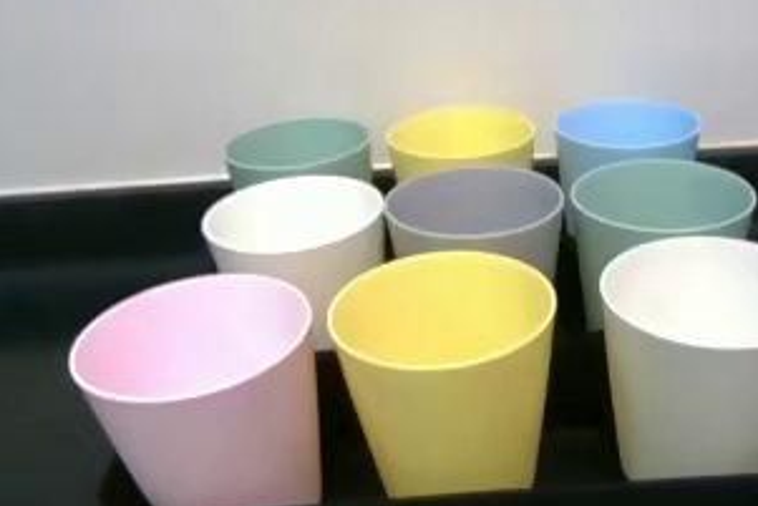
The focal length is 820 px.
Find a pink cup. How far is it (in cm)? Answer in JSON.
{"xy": [192, 358], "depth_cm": 28.6}
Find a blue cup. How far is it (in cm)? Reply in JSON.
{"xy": [645, 119], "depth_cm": 44.4}
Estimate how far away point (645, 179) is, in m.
0.367
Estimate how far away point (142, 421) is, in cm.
23.3
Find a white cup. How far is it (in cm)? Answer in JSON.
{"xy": [716, 303], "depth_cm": 29.5}
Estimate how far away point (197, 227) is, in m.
0.484
